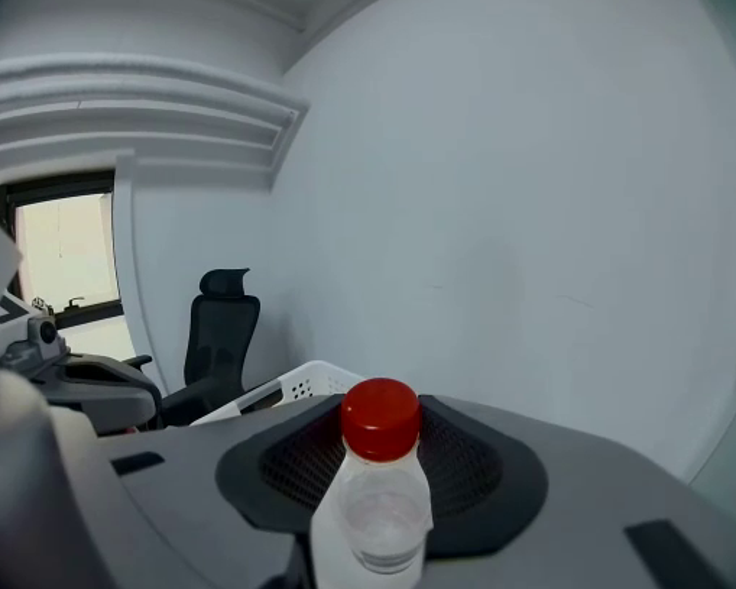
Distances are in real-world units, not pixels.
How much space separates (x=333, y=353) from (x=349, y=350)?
0.162 metres

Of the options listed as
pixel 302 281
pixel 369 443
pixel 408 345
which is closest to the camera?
pixel 369 443

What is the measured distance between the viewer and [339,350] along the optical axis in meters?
1.239

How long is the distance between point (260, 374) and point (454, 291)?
5.223 feet

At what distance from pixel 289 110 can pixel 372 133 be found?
755 mm

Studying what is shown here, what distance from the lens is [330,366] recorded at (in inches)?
15.37

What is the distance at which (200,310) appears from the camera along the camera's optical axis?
3.594ft

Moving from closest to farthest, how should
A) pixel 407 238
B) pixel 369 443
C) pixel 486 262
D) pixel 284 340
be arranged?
pixel 369 443 < pixel 486 262 < pixel 407 238 < pixel 284 340

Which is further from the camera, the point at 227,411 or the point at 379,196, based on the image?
the point at 379,196

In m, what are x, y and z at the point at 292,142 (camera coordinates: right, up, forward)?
(-0.489, 0.948, 1.179)

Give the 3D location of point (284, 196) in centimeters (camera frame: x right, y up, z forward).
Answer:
(-56.0, 64.1, 132.7)

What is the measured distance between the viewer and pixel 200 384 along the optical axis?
66.6 centimetres

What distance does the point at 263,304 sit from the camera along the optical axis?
62.01 inches

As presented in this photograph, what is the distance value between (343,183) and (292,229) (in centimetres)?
51.5

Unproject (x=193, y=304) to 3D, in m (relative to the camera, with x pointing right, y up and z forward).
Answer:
(-1.023, -0.066, 1.109)

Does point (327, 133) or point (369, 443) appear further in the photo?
point (327, 133)

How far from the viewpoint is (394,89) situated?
67.9 cm

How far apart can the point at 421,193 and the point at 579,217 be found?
1.674ft

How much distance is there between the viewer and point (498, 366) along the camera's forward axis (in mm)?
657

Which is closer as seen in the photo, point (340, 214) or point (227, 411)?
point (227, 411)

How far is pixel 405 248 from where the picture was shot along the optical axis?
815 millimetres

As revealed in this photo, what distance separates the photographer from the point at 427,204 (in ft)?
2.353

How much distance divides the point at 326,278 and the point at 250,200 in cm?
84.6
